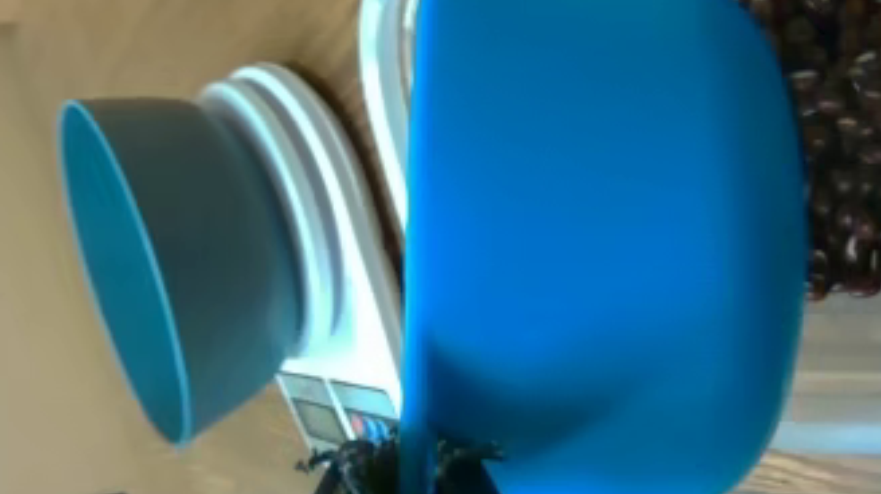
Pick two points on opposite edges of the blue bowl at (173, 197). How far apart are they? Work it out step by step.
Physical size ≈ 13.9 cm
Edges: (136, 101), (238, 406)
Size in pixels = √((238 − 136)² + (406 − 101)²) = 322 px
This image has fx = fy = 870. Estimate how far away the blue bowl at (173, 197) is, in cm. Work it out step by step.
Distance from the camera = focal length × physical size ÷ size in pixels = 870 × 13.9 ÷ 322 = 37.6 cm
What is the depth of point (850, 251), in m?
0.16
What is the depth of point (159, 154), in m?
0.36
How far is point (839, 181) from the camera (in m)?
0.16
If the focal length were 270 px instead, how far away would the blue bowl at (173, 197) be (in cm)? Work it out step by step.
Distance from the camera = focal length × physical size ÷ size in pixels = 270 × 13.9 ÷ 322 = 11.7 cm
